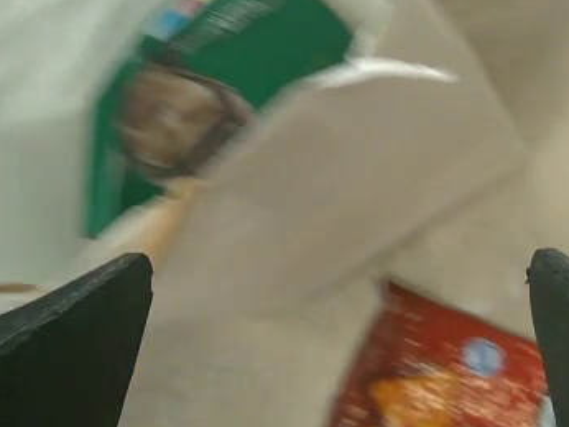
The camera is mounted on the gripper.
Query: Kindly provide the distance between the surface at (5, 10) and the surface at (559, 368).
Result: approx. 30.8 cm
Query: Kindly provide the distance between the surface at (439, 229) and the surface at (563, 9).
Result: approx. 19.2 cm
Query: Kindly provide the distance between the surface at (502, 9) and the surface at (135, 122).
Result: approx. 29.4 cm
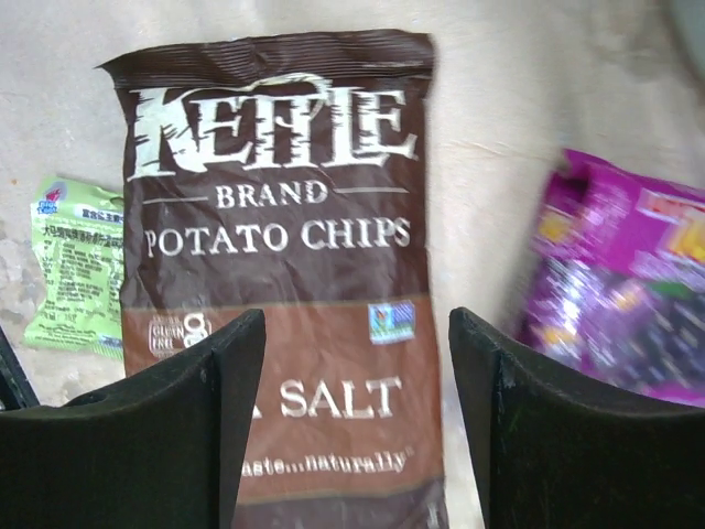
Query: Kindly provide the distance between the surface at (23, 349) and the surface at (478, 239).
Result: approx. 28.6 cm
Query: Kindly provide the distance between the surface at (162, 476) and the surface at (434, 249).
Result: approx. 20.4 cm
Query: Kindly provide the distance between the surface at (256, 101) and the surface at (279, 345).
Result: approx. 12.3 cm
